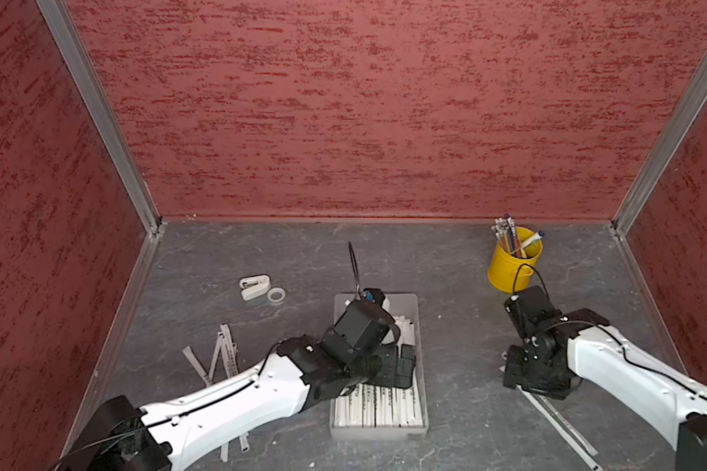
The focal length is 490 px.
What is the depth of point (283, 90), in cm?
99.3
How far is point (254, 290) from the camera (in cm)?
107.8
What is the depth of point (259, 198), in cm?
122.4
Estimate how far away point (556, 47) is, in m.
0.922
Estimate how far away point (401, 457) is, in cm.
86.8
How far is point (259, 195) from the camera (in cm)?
121.0
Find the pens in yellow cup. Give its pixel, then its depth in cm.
(503, 228), 97.7 cm
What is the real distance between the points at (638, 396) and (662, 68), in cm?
73.4
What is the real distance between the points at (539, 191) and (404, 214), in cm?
33.3
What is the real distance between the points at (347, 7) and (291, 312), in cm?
60.4
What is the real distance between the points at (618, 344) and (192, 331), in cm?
80.4
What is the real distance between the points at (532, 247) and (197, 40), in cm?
78.2
